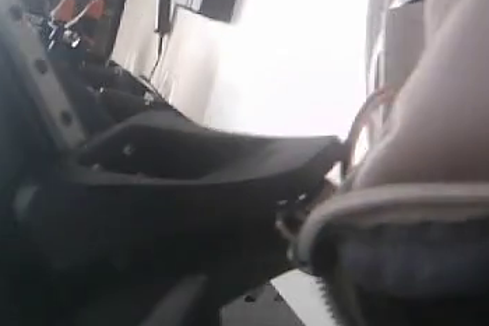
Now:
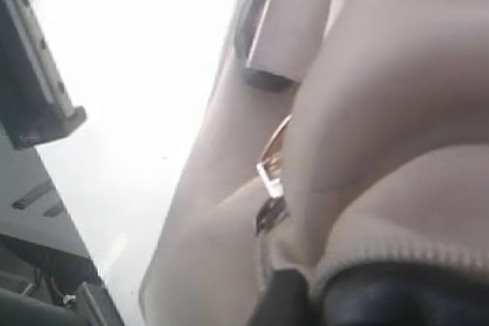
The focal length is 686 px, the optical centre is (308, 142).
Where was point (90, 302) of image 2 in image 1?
out of view
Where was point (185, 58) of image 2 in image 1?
[345, 128]
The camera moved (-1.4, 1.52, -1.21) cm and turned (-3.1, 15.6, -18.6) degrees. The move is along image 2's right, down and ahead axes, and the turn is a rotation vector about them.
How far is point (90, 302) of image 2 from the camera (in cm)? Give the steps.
Match in image 1: out of view, so can't triangulate
Depth by eye ≈ 51.5 cm
